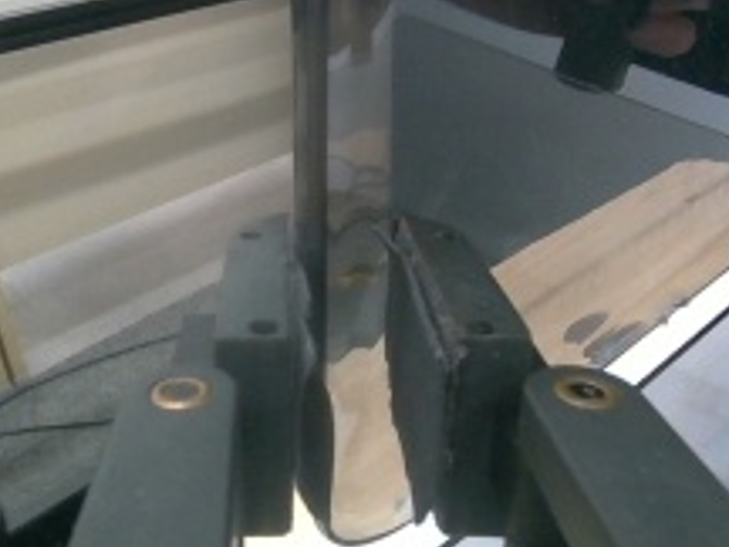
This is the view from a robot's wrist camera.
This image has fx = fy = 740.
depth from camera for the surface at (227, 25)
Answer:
Approx. 1.427 m
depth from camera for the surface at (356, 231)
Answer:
Approx. 0.106 m
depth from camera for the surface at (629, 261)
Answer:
Approx. 0.185 m
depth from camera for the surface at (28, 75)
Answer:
Approx. 1.174 m
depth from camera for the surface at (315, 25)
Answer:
Approx. 0.087 m
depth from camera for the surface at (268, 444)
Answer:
Approx. 0.082 m
